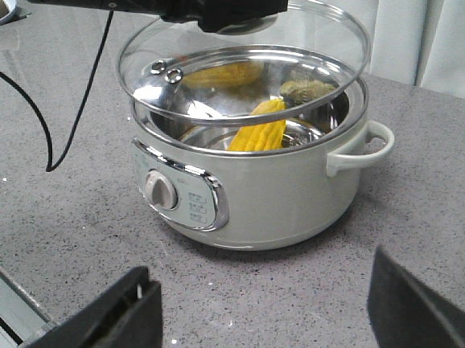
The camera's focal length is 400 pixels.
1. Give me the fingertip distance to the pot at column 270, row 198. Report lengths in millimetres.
about 229 millimetres
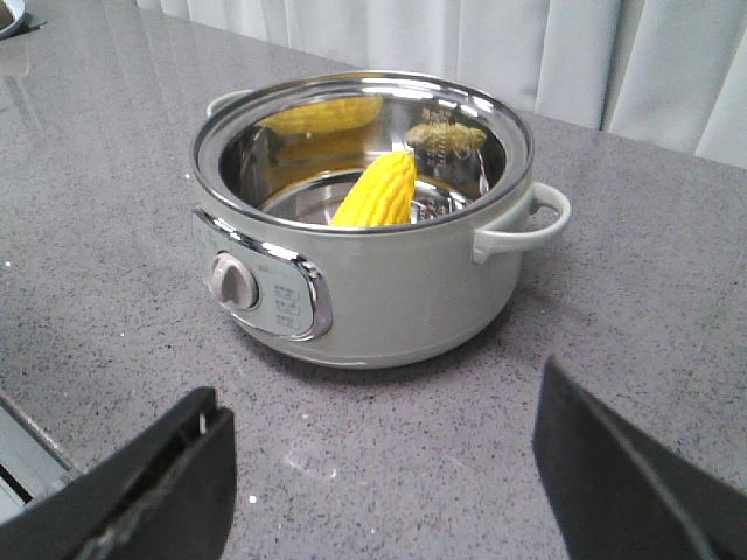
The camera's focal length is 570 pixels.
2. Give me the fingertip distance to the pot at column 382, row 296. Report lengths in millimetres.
about 230 millimetres
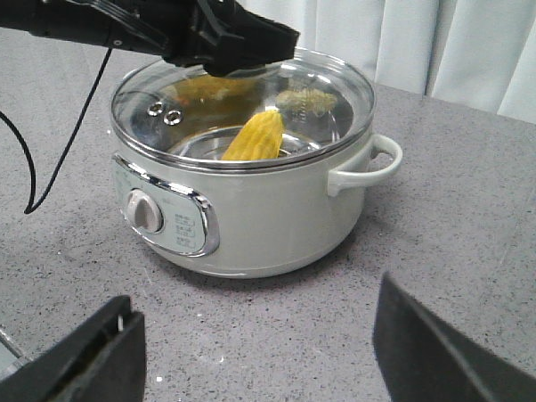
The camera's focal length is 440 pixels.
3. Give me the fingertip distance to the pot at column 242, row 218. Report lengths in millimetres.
about 225 millimetres
